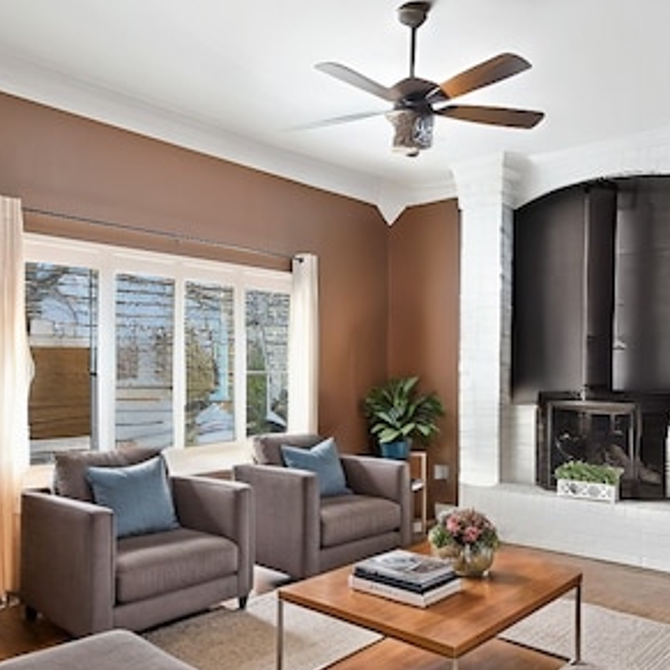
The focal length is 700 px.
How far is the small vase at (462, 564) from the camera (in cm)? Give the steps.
Edge pixels: (435, 551), (495, 556)
True size ≈ 26.5 cm
Size in the image = √((495 - 435)² + (556 - 551)²) = 60 px
Depth = focal length × true size / size in the image = 700 × 26.5 / 60 = 309.2 cm
